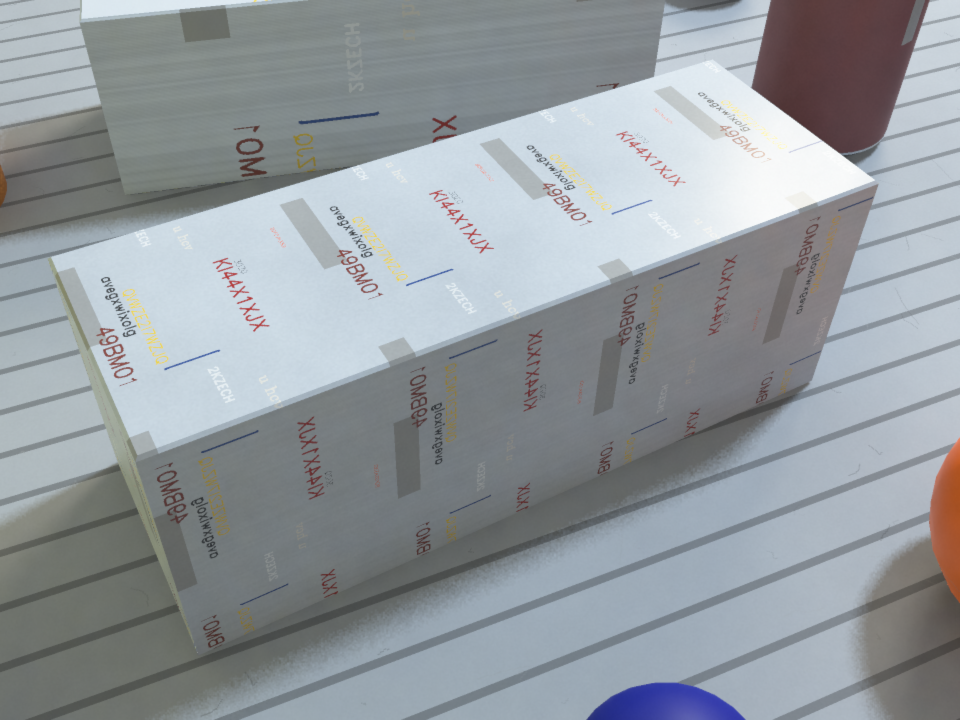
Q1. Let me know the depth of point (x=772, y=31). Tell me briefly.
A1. 39.1 cm.

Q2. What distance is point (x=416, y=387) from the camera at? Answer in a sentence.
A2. The depth is 23.5 cm.

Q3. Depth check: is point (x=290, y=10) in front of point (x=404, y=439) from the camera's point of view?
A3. no

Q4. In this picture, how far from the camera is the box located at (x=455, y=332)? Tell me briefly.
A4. Depth: 23.3 cm.

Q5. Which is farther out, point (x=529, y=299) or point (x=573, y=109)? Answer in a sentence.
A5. Point (x=573, y=109) is farther.

